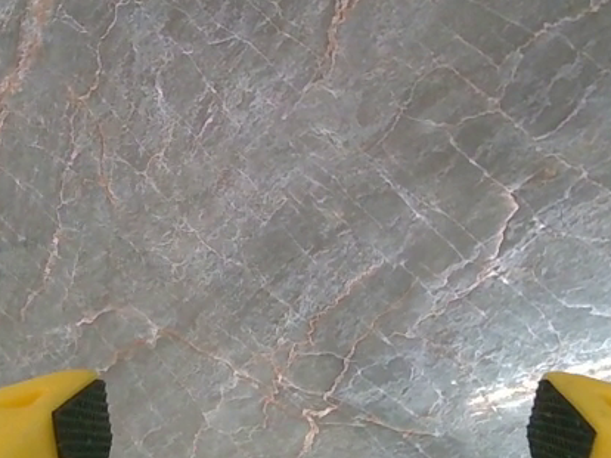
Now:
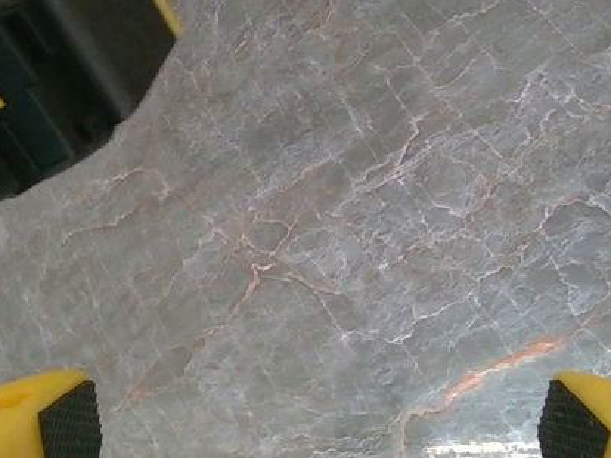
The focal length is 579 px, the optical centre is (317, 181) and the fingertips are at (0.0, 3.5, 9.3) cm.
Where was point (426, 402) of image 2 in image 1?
out of view
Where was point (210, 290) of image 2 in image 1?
[252, 446]
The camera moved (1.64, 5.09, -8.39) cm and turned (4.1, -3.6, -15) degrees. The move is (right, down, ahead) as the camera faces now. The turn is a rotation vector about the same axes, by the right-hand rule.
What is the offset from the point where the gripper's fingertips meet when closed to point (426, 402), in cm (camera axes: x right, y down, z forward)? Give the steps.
Same point in image 1: out of view, so can't triangulate
Estimated depth ≈ 24.0 cm
Right of the camera = (x − centre x) × depth ÷ focal length = (426 − 317) × 24.0 ÷ 579 = 4.5 cm
Down from the camera = (y − centre y) × depth ÷ focal length = (402 − 181) × 24.0 ÷ 579 = 9.2 cm
Offset = (right, down, depth) − fingertips = (4.5, 9.2, 24.0) − (0.0, 3.5, 9.3) = (4.5, 5.7, 14.7) cm
Between the fingers? no
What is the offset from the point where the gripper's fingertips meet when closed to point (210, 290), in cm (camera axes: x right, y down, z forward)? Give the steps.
Same point in image 1: (252, 446)
Lens distortion: small
Without the rotation = (252, 446) rotated by (-4.1, 3.6, 15) degrees = (213, 473)
Shift in y = 473 − 290 = 183 px
Pixels from centre = 473 − 181 = 292 px
Depth = (focal length × move down − pixels from centre × move ahead) ÷ shift = (579 × 5.09 − 292 × (-8.39)) ÷ 183 = (2947.11 − (-2449.88)) ÷ 183 = 5396.99 ÷ 183 = 29.5 cm
Right of the camera = (x − centre x) × depth ÷ focal length = (210 − 317) × 29.5 ÷ 579 = -5.5 cm
Down from the camera = (y − centre y) × depth ÷ focal length = (290 − 181) × 29.5 ÷ 579 = 5.6 cm
Offset = (right, down, depth) − fingertips = (-5.5, 5.6, 29.5) − (0.0, 3.5, 9.3) = (-5.5, 2.1, 20.2) cm
Between the fingers? no
